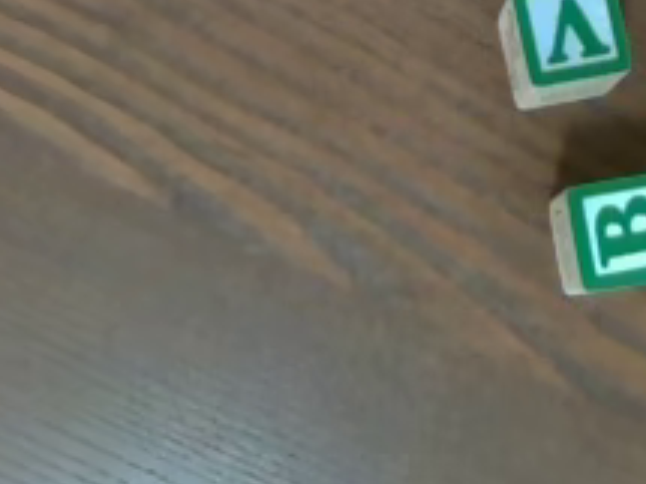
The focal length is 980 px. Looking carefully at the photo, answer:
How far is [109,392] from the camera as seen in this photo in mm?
302

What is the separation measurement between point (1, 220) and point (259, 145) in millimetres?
77

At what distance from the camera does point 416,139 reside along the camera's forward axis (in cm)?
30.1

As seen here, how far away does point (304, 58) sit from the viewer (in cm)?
30.6

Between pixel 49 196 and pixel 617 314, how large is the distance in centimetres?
17.3

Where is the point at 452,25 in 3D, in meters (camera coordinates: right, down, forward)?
(0.041, -0.067, 0.303)

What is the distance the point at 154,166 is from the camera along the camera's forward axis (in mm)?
306

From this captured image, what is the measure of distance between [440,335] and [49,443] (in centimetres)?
11.8

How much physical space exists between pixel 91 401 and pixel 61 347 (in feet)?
0.059

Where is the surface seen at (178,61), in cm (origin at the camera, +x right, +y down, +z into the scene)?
(-4.1, -5.4, 30.8)

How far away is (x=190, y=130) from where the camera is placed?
12.04 inches

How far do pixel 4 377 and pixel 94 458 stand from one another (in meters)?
0.035

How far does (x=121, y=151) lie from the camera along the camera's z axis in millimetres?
307

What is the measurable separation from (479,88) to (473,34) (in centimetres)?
1.7

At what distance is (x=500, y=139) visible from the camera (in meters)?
0.300

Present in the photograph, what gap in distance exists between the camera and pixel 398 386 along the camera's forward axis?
0.296m

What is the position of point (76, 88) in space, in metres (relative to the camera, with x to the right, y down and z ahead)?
(-0.071, -0.045, 0.309)

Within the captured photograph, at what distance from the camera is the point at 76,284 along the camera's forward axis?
305mm
